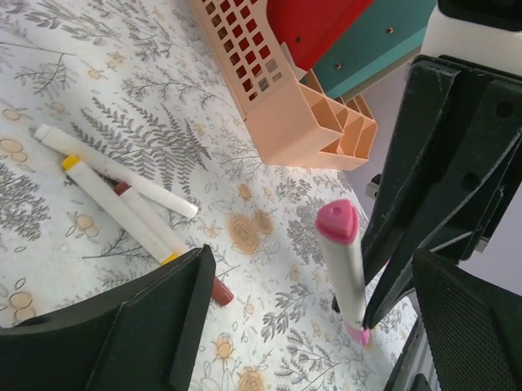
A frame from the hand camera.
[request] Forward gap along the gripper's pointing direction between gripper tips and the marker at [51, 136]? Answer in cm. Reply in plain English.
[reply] The gripper's remaining advance to be level with the marker at [51, 136] is 10.1 centimetres.
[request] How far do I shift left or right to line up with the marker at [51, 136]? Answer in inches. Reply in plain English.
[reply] The side-to-side move that centers the gripper on the marker at [51, 136] is 6.6 inches to the left.
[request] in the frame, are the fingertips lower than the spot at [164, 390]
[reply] No.
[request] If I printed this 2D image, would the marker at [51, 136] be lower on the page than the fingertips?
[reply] No.
